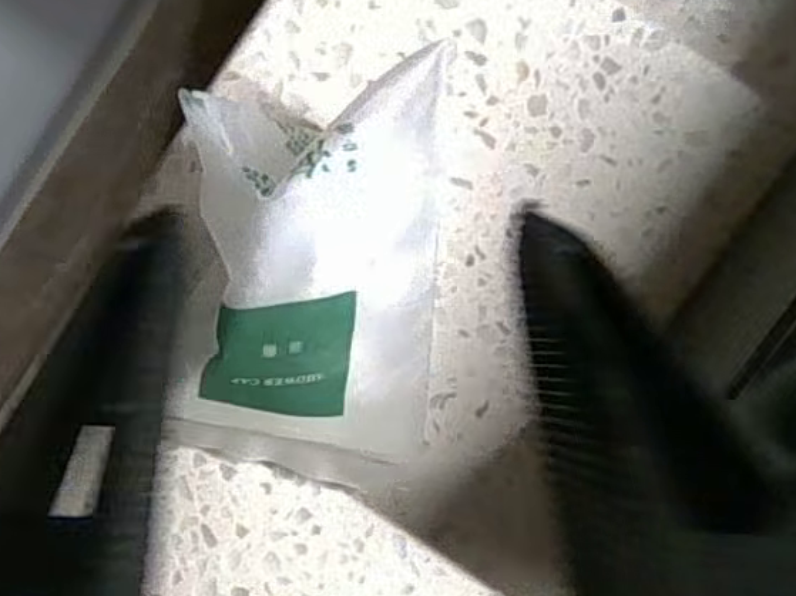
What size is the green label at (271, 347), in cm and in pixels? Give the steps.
Real span: about 2.6 cm
Opposite edges: (218, 342), (349, 356)
Span in pixels = sqrt((349 - 218)^2 + (356 - 342)^2) = 132 px
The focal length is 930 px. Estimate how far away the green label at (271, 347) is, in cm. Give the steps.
Distance from the camera = focal length * real span / span in pixels = 930 * 2.6 / 132 = 18.3 cm
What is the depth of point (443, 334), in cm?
20.4
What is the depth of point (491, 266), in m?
0.203
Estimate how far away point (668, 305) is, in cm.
20.2
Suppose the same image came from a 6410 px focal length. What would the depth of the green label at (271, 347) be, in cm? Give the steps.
Distance from the camera = focal length * real span / span in pixels = 6410 * 2.6 / 132 = 126.3 cm
